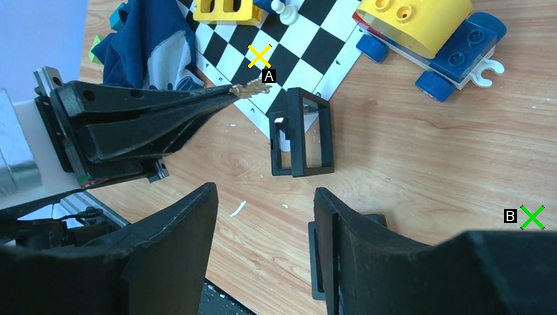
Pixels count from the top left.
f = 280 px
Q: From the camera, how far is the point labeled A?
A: Somewhere near 33.7 centimeters.
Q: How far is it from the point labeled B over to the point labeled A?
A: It's about 29.2 centimeters.
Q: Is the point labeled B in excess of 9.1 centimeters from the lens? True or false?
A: true
